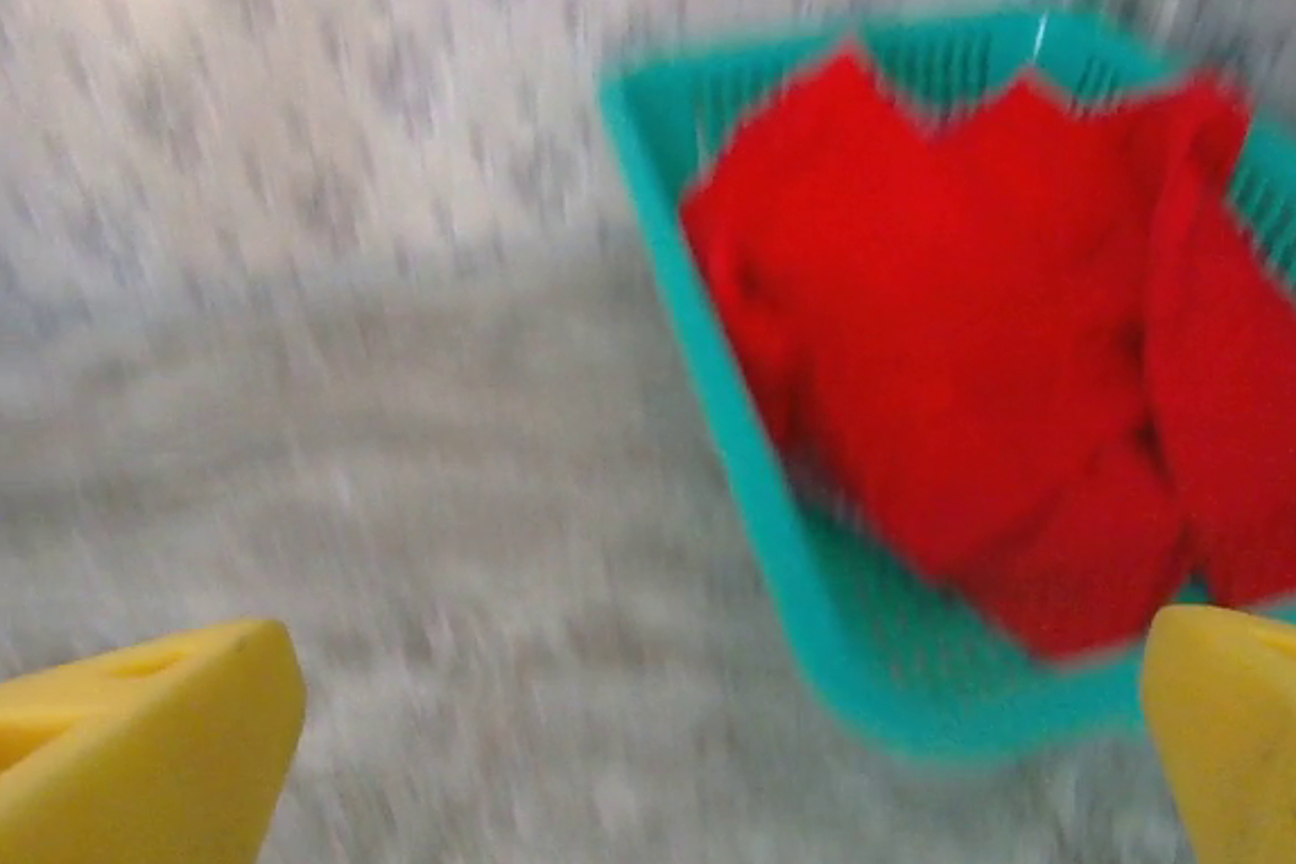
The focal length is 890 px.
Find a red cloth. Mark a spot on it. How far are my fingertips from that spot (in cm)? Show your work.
Where the fingertips would meet: at (723, 656), depth ~ 9.3 cm
Red cloth: at (969, 310), depth ~ 35.9 cm
Ahead = object depth - fingertip depth = 35.9 - 9.3 = 26.6 cm
Right of the fingertips ~ 10.3 cm
Down from the fingertips ~ -4.0 cm
Straight-line distance = sqrt(ahead**2 + right**2 + down**2) = sqrt(26.6**2 + 10.3**2 + (-4.0)**2) = 28.8 cm
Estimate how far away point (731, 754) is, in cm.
28.5
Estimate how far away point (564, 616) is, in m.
0.32
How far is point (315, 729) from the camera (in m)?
0.30
